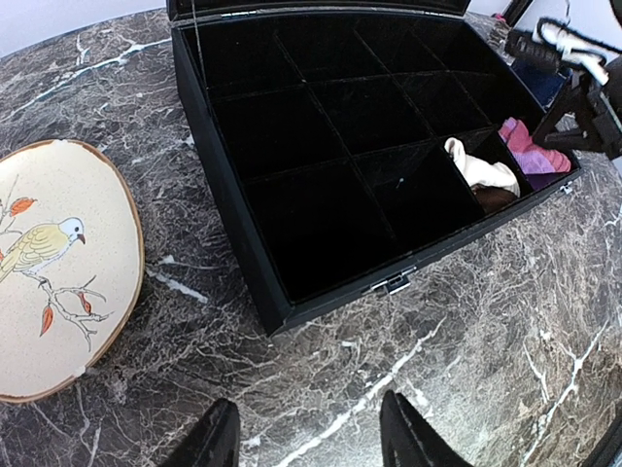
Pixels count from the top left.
Does the camera see the surface at column 353, row 41 at a greater distance than the surface at column 462, row 330? (Y/N)

Y

What is the depth value of the surface at column 312, row 450?

194 mm

Tell me whether the surface at column 67, row 16 is closer to the camera than the surface at column 371, row 172. (Y/N)

N

please estimate depth for the surface at column 554, row 385

244 mm

What distance separates the surface at column 246, row 337 from the camera?

217 mm

